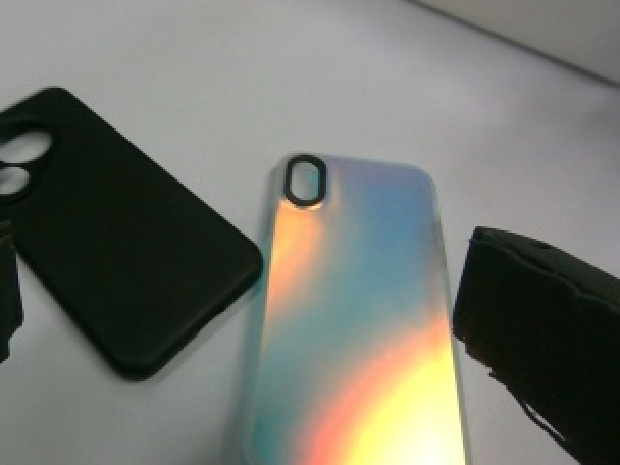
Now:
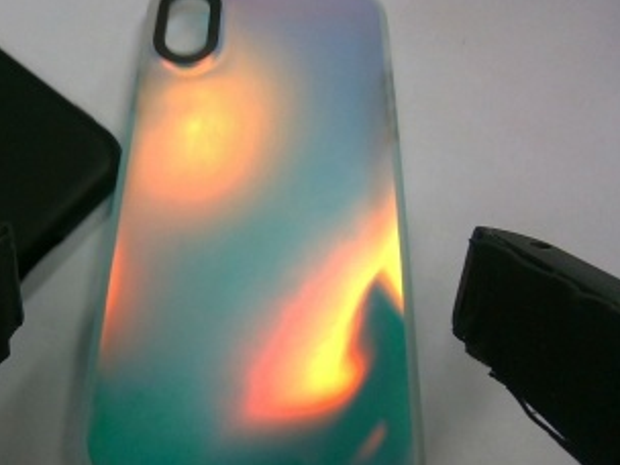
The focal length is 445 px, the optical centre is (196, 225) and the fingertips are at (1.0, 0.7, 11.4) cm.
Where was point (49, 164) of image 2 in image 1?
[219, 260]
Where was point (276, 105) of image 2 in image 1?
[363, 236]
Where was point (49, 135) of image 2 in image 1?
[218, 242]
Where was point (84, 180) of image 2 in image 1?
[241, 273]
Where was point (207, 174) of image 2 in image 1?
[318, 277]
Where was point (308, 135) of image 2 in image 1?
[385, 259]
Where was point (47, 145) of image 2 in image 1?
[217, 249]
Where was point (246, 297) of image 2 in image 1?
[348, 358]
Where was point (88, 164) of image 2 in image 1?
[243, 263]
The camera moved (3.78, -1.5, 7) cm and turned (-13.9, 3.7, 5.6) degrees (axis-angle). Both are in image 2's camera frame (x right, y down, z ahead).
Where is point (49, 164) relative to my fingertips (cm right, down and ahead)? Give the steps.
Match in image 1: (219, 260)
Lens distortion: small
Without the rotation = (219, 260) rotated by (13.9, -3.7, -5.6) degrees = (188, 150)
Parallax in x = 188 - 49 = 139 px
Pixels from centre = 188 - 196 = -8 px
Depth = (focal length * move right - pixels from centre * move ahead) / parallax = (445 * 3.78 - (-8) * 7) / 139 = (1682.1 - (-56)) / 139 = 1738.1 / 139 = 12.5 cm
Right of the camera = (x - centre x) * depth / focal length = (49 - 196) * 12.5 / 445 = -4.1 cm
Down from the camera = (y - centre y) * depth / focal length = (164 - 225) * 12.5 / 445 = -1.7 cm
From the fingertips = (right, down, depth) - fingertips = (-4.1, -1.7, 12.5) - (1.0, 0.7, 11.4) = (-5.1, -2.4, 1.1) cm
Between the fingers? no
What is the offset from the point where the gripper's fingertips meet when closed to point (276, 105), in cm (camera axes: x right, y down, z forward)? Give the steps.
Match in image 1: (363, 236)
Lens distortion: small
Without the rotation = (363, 236) rotated by (13.9, -3.7, -5.6) degrees = (330, 112)
Parallax in x = 330 - 276 = 54 px
Pixels from centre = 330 - 196 = 134 px
Depth = (focal length * move right - pixels from centre * move ahead) / parallax = (445 * 3.78 - 134 * 7) / 54 = (1682.1 - 938) / 54 = 744.1 / 54 = 13.8 cm
Right of the camera = (x - centre x) * depth / focal length = (276 - 196) * 13.8 / 445 = 2.5 cm
Down from the camera = (y - centre y) * depth / focal length = (105 - 225) * 13.8 / 445 = -3.7 cm
From the fingertips = (right, down, depth) - fingertips = (2.5, -3.7, 13.8) - (1.0, 0.7, 11.4) = (1.5, -4.4, 2.4) cm
Between the fingers? no
